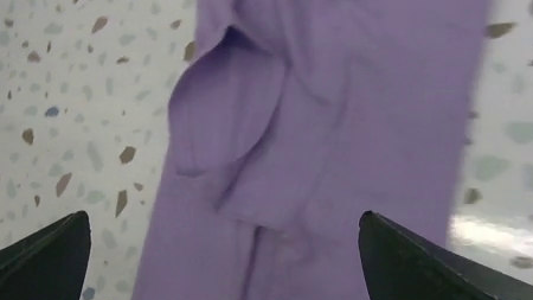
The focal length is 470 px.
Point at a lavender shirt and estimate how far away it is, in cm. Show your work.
Location: (319, 107)
Edge pixels: (168, 151), (449, 209)
Span in pixels = √((449 − 168)² + (209 − 151)²) = 287 px
Physical span ≈ 22.9 cm
Depth = focal length × physical span / span in pixels = 470 × 22.9 / 287 = 37.5 cm
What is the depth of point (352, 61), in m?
0.368
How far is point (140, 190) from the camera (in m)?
0.428
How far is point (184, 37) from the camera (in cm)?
43.4
